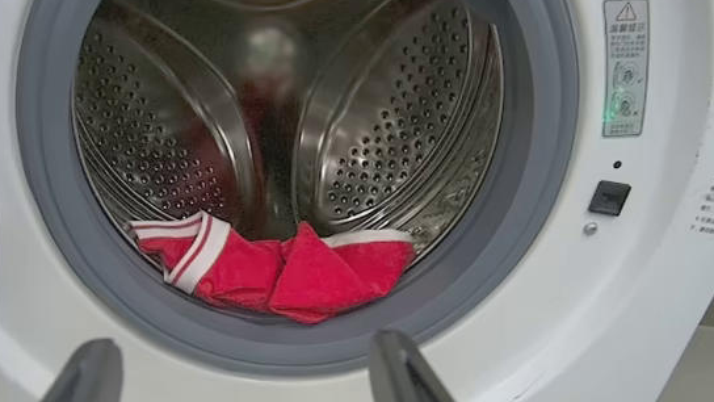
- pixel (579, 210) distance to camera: 0.431m.
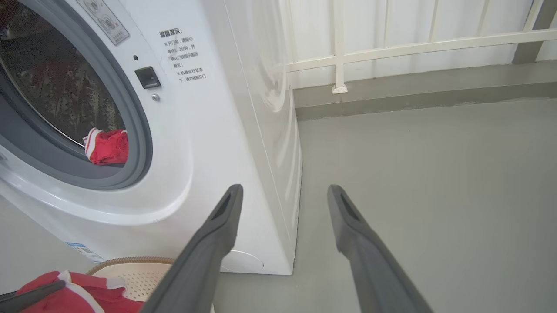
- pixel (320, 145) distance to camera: 0.854m.
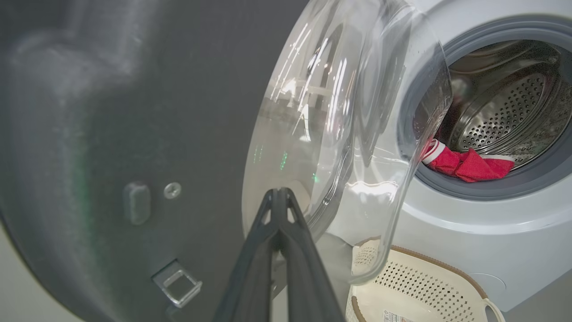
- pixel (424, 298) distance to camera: 0.532m.
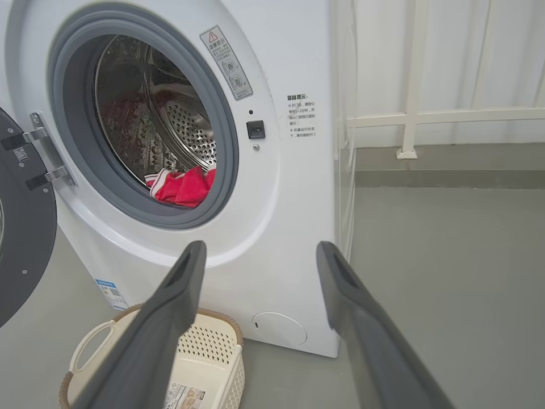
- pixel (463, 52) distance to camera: 0.877m.
